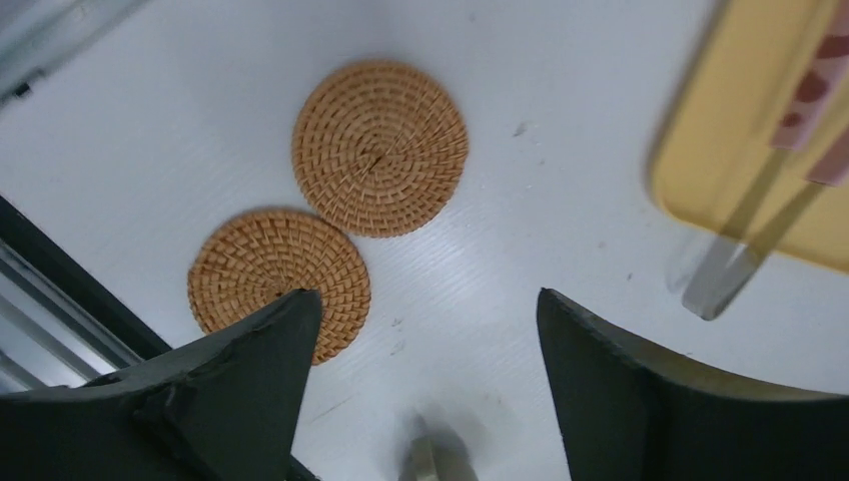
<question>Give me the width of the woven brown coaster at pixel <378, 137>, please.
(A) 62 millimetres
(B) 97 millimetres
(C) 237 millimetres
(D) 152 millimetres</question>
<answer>(B)</answer>
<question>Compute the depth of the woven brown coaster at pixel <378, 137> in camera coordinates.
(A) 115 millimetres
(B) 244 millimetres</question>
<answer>(B)</answer>
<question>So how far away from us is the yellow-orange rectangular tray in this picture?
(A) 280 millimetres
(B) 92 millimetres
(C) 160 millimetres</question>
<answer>(A)</answer>
